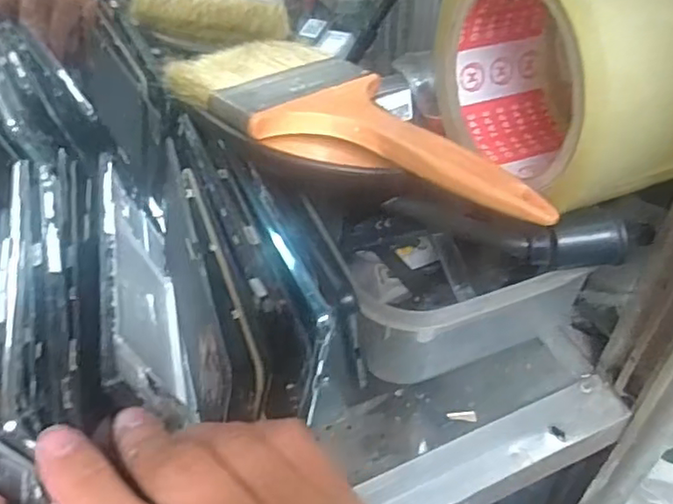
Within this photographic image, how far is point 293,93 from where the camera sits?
289 mm

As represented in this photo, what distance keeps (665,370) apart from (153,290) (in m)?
0.25

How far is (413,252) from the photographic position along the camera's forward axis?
32.6 centimetres

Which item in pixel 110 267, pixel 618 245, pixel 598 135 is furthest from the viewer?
pixel 110 267

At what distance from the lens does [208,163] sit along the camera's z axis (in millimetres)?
316

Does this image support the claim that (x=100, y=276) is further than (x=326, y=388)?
No

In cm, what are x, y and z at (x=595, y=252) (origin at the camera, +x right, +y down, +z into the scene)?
(10.3, 0.0, 24.6)

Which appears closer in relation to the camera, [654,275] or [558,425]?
[654,275]

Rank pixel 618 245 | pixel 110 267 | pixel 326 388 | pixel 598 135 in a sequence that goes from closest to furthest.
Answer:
pixel 598 135 → pixel 618 245 → pixel 110 267 → pixel 326 388

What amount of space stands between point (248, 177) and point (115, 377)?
0.12m

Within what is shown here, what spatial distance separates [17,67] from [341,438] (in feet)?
0.96

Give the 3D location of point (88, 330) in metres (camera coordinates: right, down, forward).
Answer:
(-0.097, 0.030, 0.240)

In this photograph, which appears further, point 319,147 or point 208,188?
point 208,188

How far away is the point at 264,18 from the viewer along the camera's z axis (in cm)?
35.9

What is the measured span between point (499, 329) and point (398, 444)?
81 mm

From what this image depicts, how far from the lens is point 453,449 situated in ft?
0.92

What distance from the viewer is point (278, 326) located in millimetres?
254

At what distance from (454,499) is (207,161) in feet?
0.66

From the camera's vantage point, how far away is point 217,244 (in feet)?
0.93

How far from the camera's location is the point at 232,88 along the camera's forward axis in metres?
0.28

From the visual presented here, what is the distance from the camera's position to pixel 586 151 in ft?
0.72

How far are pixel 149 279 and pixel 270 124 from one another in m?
0.11

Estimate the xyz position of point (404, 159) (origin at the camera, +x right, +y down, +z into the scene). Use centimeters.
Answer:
(2.9, -3.9, 26.3)
